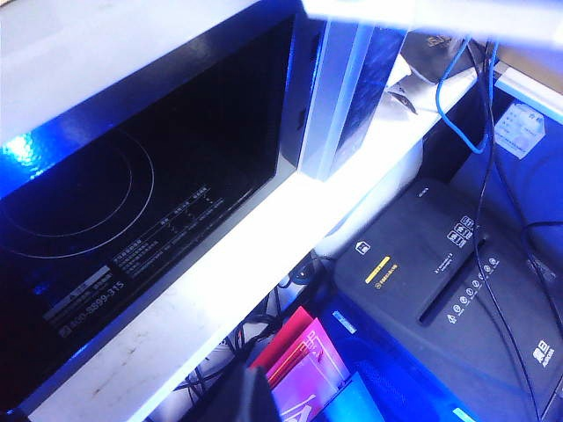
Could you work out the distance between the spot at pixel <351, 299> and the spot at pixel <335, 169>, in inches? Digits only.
11.6
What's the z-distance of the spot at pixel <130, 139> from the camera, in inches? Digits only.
16.6
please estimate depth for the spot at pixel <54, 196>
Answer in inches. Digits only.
14.9
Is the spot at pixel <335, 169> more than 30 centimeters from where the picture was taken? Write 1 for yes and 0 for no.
1
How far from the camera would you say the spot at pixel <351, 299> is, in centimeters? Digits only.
67.5
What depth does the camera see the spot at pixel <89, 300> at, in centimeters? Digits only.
33.8
